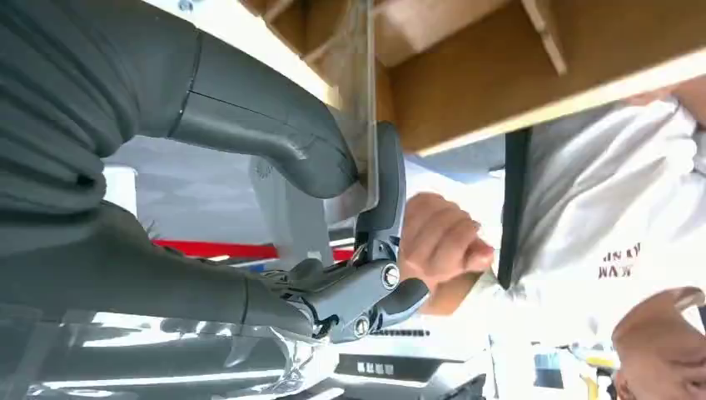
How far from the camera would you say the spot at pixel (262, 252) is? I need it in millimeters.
Somewhere near 1238 mm.
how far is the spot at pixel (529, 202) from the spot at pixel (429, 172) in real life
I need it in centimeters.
Around 293.9 cm, point to point.
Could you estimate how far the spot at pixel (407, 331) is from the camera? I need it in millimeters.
About 5532 mm.
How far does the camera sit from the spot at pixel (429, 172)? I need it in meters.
Roughly 3.603 m from the viewpoint.
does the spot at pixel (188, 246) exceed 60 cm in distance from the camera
yep
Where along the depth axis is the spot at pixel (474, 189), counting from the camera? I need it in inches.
Around 174.0 in.
